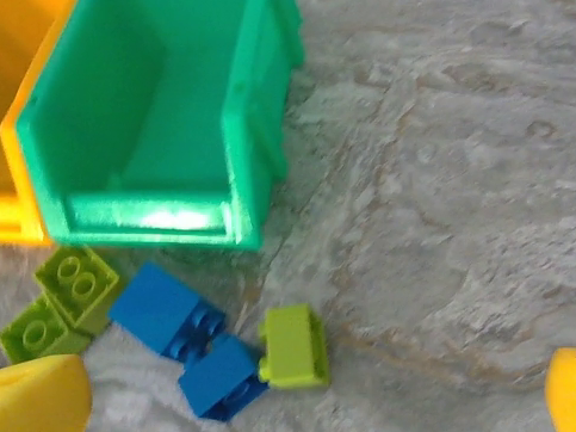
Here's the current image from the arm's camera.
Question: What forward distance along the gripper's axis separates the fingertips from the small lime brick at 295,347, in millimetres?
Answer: ~81 mm.

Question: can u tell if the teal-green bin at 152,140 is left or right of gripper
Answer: Left.

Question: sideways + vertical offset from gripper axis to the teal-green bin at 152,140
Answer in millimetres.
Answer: Left by 108 mm / down by 25 mm.

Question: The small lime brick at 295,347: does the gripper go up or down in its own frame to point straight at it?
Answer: Down.

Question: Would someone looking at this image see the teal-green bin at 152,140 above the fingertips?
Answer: Yes.

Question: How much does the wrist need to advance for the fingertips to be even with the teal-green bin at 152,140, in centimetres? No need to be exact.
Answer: ~23 cm.

